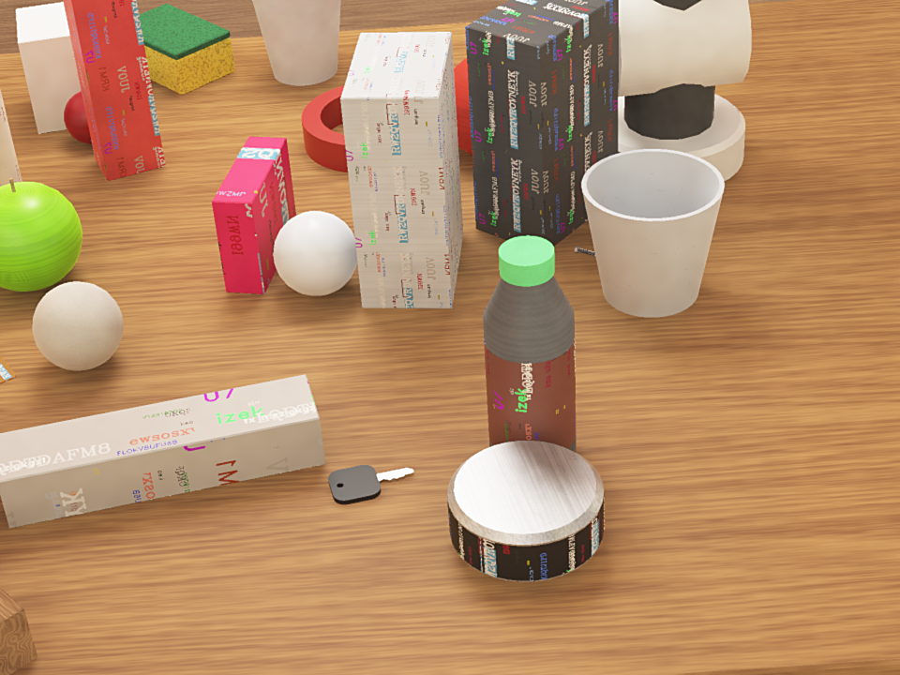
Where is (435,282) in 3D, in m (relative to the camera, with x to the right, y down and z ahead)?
(-0.010, -0.036, 1.083)

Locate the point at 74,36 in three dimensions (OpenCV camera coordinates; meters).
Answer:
(-0.275, -0.220, 1.204)

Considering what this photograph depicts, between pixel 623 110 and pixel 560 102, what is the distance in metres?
0.153

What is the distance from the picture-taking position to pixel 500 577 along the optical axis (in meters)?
0.878

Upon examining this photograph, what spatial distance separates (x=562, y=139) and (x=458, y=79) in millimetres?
139

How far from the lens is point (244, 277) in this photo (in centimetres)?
111.4

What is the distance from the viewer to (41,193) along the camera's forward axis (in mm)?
1112

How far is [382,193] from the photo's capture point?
1.046 metres

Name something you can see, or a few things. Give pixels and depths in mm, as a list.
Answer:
- bottle (530, 349): 894 mm
- ball (315, 253): 1078 mm

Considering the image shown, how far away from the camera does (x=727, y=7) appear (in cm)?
113.9

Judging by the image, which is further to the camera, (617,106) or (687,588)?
(617,106)

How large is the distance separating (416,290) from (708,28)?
0.275 m

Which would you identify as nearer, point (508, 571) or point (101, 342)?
point (508, 571)

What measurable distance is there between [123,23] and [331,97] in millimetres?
181

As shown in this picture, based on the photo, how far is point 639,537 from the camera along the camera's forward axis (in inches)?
35.62

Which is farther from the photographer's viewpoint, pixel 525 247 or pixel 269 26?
pixel 269 26

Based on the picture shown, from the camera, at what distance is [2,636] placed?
2.729 feet

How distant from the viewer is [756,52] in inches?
54.21
